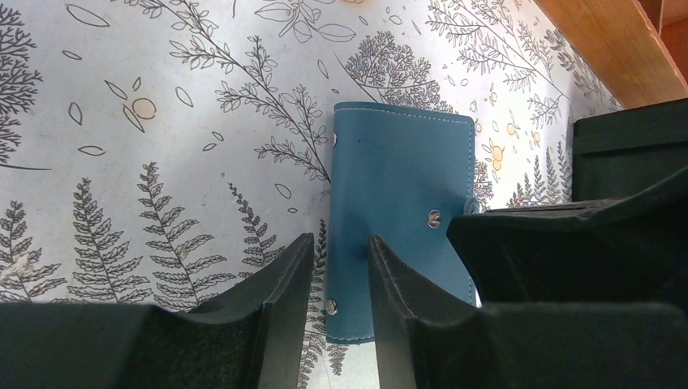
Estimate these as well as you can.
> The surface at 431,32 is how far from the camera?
approx. 19.8 cm
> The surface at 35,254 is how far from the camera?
approx. 10.3 cm
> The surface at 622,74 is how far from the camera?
approx. 30.6 cm
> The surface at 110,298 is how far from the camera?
approx. 11.3 cm
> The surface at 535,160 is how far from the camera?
approx. 25.5 cm
